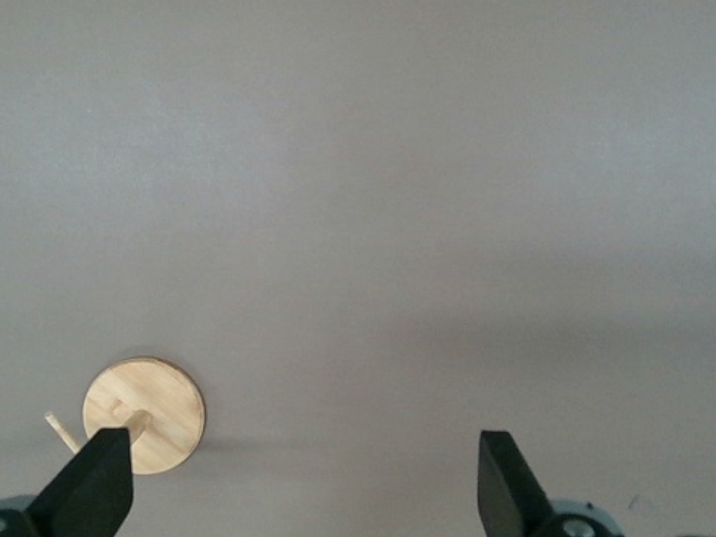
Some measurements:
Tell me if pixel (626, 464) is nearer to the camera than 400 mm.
No.
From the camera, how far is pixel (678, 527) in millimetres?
Roughly 692 mm.
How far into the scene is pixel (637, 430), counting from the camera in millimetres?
Roughly 675 mm.
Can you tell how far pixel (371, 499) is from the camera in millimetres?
Roughly 680 mm.
